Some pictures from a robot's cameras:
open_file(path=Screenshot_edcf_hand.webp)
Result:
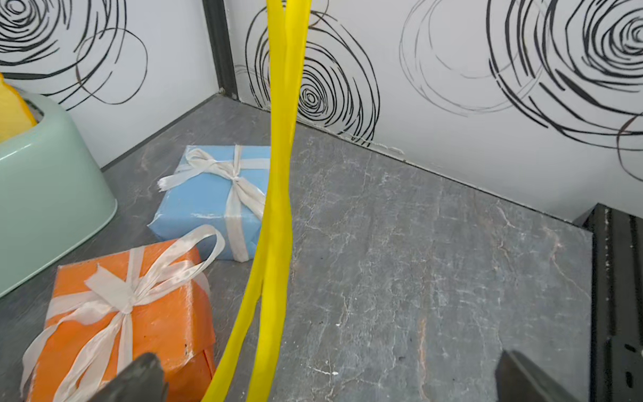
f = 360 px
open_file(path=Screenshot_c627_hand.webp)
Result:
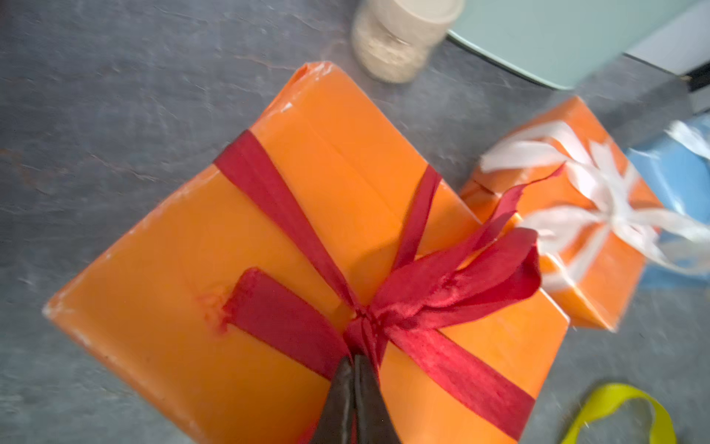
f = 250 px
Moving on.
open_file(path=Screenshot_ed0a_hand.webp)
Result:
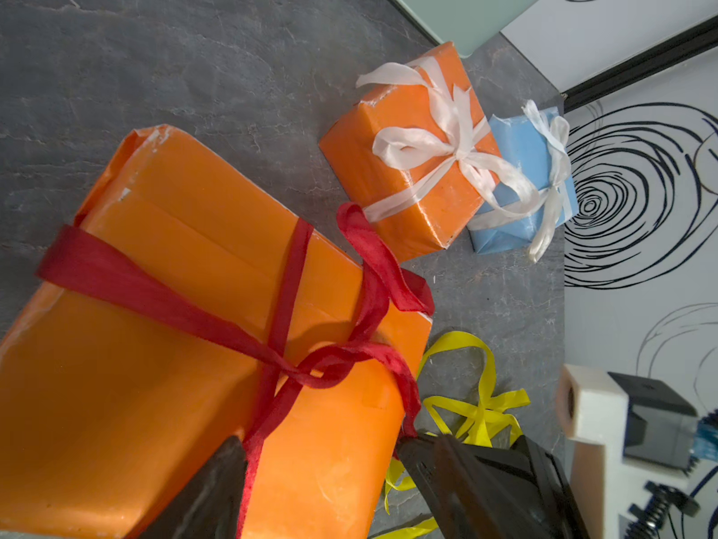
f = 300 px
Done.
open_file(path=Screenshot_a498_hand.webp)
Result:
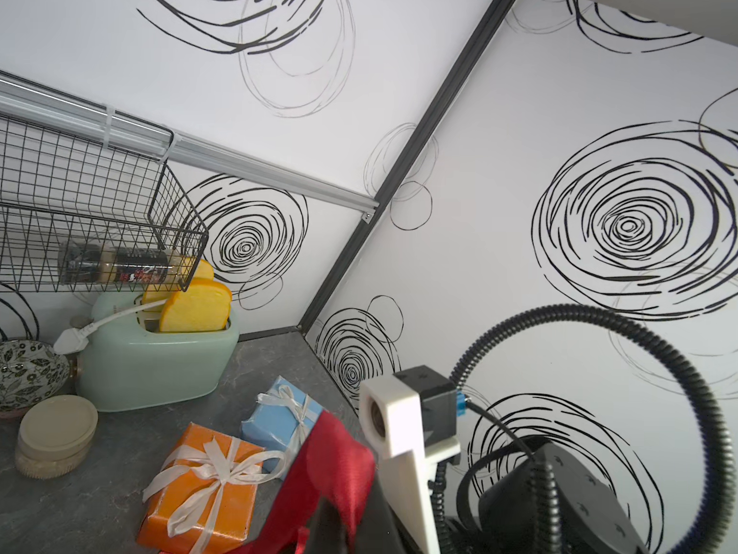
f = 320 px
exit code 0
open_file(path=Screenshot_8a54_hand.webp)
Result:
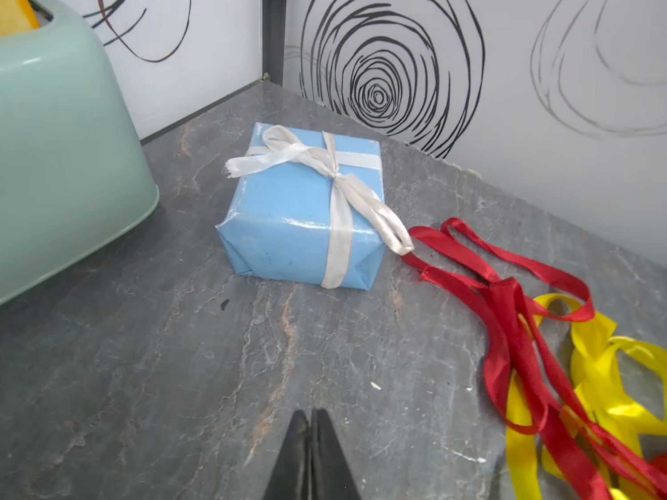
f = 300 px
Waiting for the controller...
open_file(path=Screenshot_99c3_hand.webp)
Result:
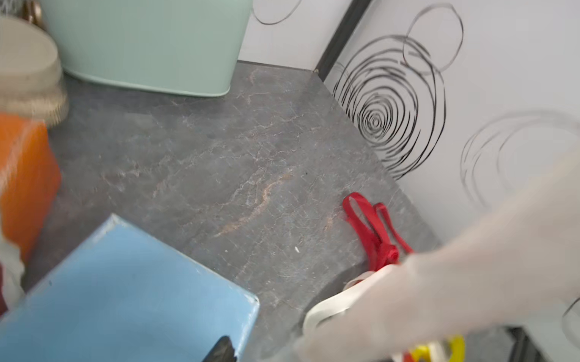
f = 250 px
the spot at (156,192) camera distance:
30 cm
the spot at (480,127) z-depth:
50 cm
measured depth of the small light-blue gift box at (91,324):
15 cm
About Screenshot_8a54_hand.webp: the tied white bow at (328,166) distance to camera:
27 cm
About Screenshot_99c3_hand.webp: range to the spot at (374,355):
8 cm
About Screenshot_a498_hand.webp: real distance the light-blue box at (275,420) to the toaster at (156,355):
23 cm
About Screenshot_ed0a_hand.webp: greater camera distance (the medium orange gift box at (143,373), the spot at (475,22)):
the spot at (475,22)
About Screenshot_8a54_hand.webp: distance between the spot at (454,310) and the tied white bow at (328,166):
18 cm
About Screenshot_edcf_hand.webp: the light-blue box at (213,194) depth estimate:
44 cm
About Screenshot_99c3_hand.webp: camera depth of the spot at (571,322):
43 cm
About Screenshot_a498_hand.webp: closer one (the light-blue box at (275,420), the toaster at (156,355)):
the toaster
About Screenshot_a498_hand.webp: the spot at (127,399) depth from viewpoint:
50 cm
